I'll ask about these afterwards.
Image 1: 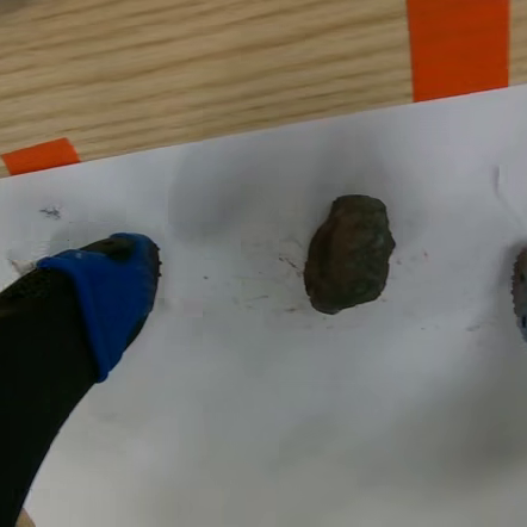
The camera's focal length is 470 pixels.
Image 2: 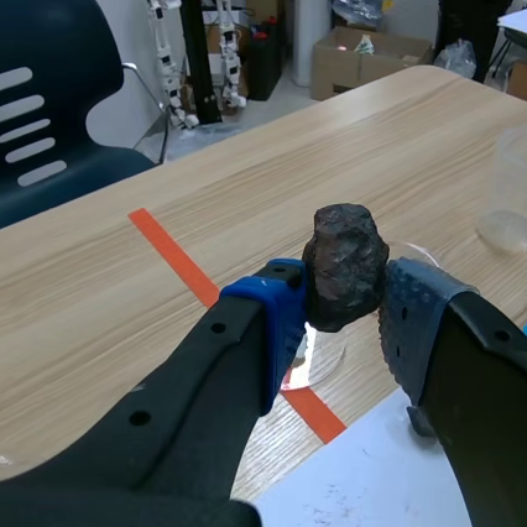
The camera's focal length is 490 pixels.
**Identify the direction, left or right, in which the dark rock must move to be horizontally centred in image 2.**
left

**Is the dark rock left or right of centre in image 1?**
right

